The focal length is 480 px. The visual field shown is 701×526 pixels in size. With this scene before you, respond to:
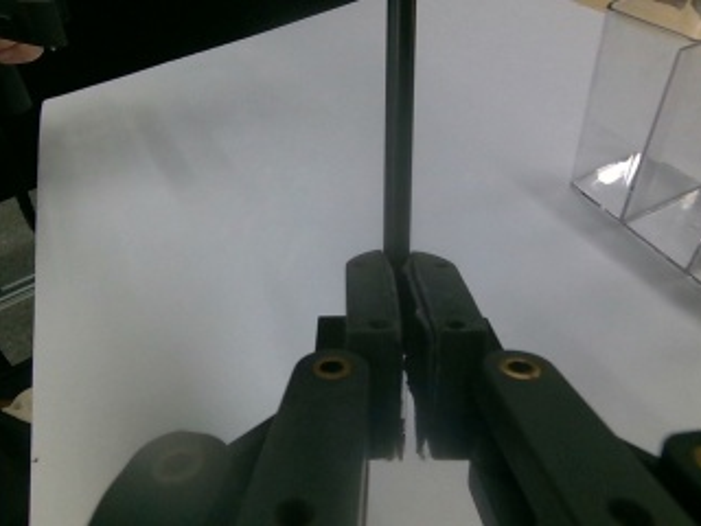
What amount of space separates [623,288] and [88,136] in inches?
16.71

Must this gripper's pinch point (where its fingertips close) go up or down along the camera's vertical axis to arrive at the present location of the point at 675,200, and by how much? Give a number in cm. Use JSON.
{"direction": "up", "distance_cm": 3.5}

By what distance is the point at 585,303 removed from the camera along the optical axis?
224 millimetres

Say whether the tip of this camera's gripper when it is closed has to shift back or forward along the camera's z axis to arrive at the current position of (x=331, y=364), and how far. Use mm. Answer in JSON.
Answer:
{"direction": "back", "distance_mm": 43}

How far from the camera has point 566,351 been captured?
0.209m

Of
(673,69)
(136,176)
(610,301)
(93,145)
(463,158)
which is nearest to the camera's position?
(673,69)

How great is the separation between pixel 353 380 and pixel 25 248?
1.727 metres

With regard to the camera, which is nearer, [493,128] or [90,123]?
[493,128]

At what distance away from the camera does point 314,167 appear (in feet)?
1.089

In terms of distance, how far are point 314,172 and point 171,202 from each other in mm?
101

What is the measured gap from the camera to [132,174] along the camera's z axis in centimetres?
36.2

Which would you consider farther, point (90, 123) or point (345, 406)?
point (90, 123)

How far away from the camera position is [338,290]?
10.00 inches

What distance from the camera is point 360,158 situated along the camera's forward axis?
33.0 cm

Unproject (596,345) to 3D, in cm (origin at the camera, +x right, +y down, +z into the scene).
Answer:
(10.9, 3.6, 20.9)

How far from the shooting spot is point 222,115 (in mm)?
404

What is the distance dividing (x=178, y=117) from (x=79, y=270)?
0.177 m

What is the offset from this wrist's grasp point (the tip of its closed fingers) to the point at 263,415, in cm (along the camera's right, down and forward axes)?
(-4.8, 6.1, 9.9)

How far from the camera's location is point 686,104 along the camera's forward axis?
0.190 metres

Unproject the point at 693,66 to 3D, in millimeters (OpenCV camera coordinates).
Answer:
(132, -76, 181)

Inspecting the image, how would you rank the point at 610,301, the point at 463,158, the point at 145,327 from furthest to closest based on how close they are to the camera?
the point at 463,158 > the point at 145,327 > the point at 610,301

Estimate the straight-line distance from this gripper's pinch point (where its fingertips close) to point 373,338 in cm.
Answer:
3.9

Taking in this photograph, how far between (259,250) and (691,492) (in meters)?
0.252

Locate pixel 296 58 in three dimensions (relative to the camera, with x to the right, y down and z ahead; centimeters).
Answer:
(-5.2, -19.7, 45.6)

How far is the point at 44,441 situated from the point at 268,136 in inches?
9.72

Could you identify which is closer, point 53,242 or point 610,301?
point 610,301

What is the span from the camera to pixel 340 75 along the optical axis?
420 mm
